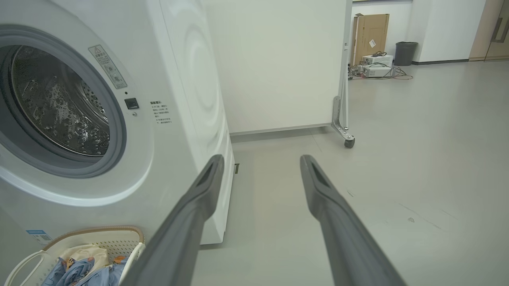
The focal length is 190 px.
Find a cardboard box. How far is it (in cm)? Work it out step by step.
Position in the image: (372, 36)
Opposite edges: (355, 38), (385, 39)
Apparent size = sqrt((385 - 355)^2 + (39 - 38)^2) = 30 px
Real size: about 40.4 cm
Distance from the camera = focal length * real size / apparent size = 190 * 40.4 / 30 = 255.9 cm
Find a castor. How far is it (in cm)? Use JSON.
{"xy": [348, 142], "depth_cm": 98.0}
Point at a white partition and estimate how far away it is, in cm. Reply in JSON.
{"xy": [278, 59], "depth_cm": 91.1}
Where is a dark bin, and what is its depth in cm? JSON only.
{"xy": [406, 53], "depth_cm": 243.4}
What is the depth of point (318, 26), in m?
0.843
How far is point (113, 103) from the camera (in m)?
0.375
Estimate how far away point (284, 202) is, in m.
0.731
